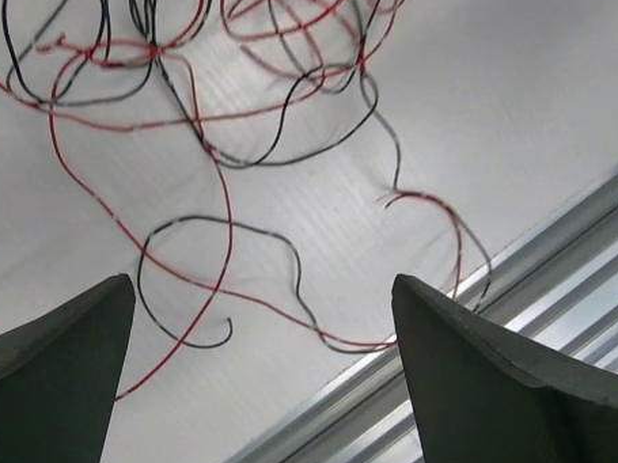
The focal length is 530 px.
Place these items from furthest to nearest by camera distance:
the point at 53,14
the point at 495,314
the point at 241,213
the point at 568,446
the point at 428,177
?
the point at 495,314 → the point at 428,177 → the point at 241,213 → the point at 53,14 → the point at 568,446

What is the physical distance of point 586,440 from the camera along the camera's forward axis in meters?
0.063

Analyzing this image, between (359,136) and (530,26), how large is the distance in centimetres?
10.7

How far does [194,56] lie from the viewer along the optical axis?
23.9 cm

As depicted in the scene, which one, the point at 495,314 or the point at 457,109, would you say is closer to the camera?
the point at 457,109

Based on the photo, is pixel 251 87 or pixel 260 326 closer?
pixel 251 87

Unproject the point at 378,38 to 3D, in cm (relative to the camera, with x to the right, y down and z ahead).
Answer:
(3.3, -9.4, 26.1)

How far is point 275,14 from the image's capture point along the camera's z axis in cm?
24.5

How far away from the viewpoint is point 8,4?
0.214m

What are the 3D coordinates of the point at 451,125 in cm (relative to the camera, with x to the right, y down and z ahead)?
(7.4, -5.5, 28.3)

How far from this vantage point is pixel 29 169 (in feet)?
0.757

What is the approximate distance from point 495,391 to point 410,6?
22.2 centimetres

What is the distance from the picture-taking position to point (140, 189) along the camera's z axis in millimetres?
246

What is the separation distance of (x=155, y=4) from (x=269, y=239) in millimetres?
122

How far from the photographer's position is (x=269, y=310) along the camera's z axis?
279 mm

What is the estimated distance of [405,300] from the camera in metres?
0.143

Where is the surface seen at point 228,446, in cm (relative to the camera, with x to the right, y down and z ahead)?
(-4.4, 11.8, 29.1)

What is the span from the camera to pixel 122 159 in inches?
9.49

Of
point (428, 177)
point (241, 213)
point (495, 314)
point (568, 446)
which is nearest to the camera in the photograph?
point (568, 446)

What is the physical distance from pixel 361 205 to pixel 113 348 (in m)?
0.173

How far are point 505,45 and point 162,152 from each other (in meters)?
0.183

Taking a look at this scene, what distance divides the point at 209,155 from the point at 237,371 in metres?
0.115

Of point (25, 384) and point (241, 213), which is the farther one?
point (241, 213)
